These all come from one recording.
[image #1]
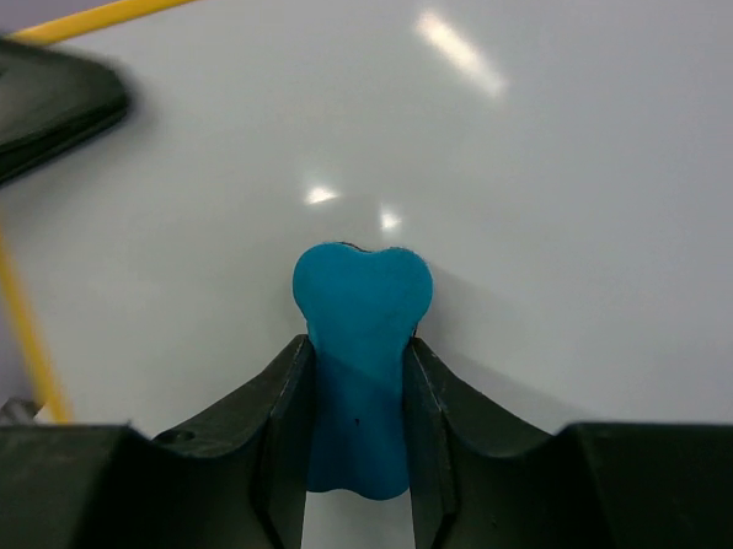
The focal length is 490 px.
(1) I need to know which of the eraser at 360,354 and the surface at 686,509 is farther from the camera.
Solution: the eraser at 360,354
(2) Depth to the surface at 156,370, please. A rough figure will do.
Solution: ~152 millimetres
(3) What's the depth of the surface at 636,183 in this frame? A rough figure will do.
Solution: ~150 millimetres
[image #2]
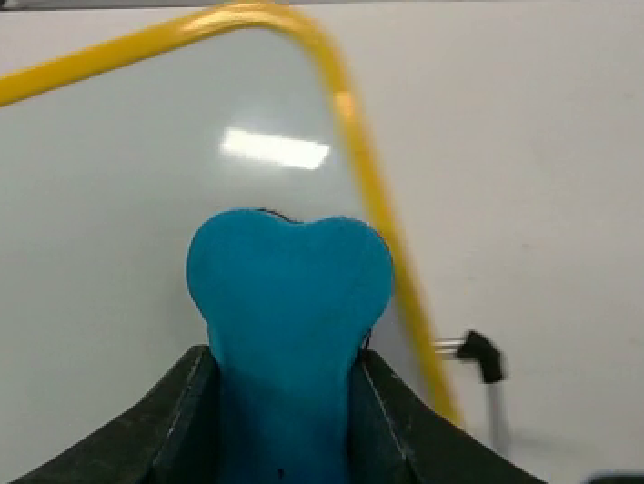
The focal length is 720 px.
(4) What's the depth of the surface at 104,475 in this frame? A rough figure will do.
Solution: ~80 millimetres
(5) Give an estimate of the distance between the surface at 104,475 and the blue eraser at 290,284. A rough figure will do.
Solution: ~59 millimetres
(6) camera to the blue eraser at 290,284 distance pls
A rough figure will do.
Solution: ~132 millimetres
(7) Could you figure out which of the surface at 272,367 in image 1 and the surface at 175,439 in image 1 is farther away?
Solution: the surface at 272,367 in image 1
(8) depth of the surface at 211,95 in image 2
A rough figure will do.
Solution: ~162 millimetres
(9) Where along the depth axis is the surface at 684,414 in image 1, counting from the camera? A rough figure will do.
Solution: ~152 millimetres
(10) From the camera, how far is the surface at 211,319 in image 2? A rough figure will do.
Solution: ~133 millimetres
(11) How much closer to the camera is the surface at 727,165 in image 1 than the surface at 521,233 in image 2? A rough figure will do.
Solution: 306 millimetres
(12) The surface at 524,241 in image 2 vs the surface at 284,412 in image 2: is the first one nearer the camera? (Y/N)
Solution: N
